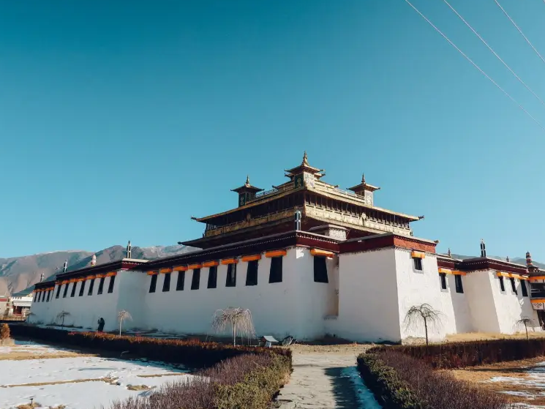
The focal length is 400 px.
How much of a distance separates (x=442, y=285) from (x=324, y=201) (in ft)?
36.3

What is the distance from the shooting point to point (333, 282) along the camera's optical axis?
23.0 metres

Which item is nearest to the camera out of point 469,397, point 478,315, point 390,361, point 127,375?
point 469,397

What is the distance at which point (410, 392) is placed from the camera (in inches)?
270

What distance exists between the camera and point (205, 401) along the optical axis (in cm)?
629

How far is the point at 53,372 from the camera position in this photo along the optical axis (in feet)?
45.3

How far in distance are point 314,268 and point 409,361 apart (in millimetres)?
11546

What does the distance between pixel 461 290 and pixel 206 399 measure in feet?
87.0

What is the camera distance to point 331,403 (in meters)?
8.42

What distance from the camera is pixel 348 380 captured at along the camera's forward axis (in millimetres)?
10950

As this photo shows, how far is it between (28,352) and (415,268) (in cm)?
2083

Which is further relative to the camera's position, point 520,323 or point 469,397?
point 520,323

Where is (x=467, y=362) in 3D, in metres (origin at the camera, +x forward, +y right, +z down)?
(15.54, 7.77, 6.30)

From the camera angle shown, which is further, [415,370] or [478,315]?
[478,315]

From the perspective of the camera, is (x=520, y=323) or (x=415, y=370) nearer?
(x=415, y=370)

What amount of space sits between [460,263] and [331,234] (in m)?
10.4

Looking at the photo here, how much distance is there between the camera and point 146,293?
3275 centimetres

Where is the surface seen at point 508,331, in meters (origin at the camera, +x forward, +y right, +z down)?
(27.42, 16.58, 8.98)

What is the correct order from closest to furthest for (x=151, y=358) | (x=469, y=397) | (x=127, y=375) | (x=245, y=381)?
1. (x=469, y=397)
2. (x=245, y=381)
3. (x=127, y=375)
4. (x=151, y=358)

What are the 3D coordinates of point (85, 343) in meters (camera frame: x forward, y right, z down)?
(22.78, -10.53, 7.86)

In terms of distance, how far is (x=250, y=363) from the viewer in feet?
33.5

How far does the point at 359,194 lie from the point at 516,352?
2303cm

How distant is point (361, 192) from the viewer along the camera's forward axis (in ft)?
130
